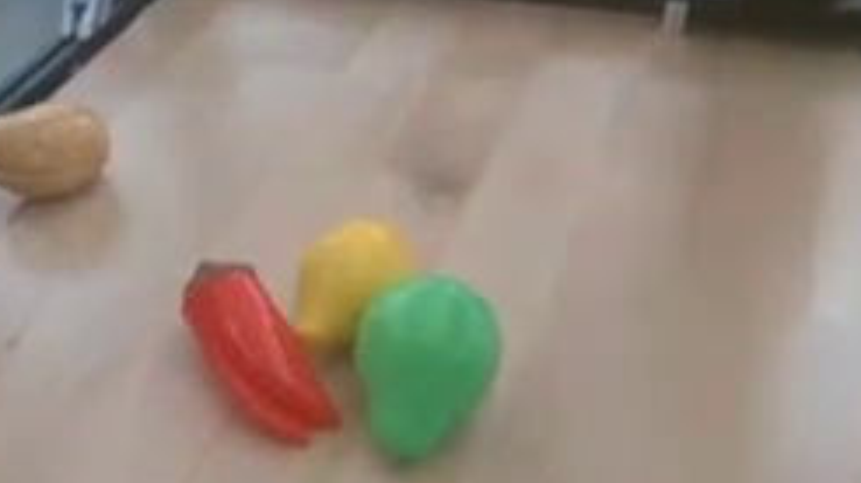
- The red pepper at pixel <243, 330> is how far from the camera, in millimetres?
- 405mm.
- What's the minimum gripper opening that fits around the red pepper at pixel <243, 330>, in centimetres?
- 3cm.
